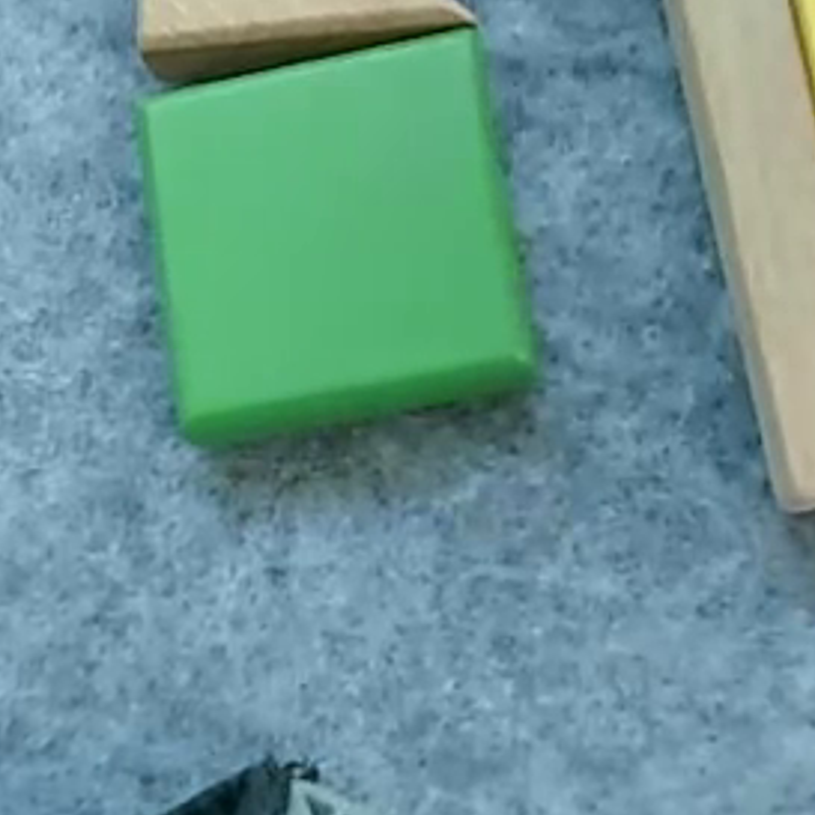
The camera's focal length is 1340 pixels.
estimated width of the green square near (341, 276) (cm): 3.4
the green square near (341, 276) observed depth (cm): 12.8
